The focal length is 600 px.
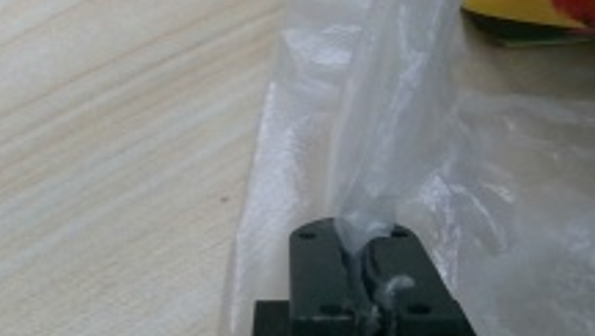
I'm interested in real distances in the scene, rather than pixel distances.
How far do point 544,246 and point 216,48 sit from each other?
9.3 centimetres

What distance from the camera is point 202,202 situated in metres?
0.14

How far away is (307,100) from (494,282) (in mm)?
60

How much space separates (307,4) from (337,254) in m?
0.09

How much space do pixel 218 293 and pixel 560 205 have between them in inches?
3.18

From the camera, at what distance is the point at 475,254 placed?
0.12 m

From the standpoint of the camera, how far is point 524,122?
155mm

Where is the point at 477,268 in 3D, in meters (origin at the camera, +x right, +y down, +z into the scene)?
(0.038, 0.021, 0.124)

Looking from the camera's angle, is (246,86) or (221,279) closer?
(221,279)

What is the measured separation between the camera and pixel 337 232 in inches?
4.23

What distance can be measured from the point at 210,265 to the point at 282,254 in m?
0.02

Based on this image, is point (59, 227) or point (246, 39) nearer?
point (59, 227)

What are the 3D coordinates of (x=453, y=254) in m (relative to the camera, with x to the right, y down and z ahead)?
(0.033, 0.018, 0.125)

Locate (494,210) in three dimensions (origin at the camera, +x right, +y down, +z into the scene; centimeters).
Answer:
(4.4, 1.0, 13.3)

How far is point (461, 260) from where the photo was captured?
0.12 metres

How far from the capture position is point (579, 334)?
117 mm

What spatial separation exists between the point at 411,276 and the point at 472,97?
0.09m

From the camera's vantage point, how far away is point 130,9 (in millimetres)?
160

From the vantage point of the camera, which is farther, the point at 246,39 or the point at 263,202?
the point at 246,39

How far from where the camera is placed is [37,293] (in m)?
0.12

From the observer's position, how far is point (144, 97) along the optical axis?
0.15 m
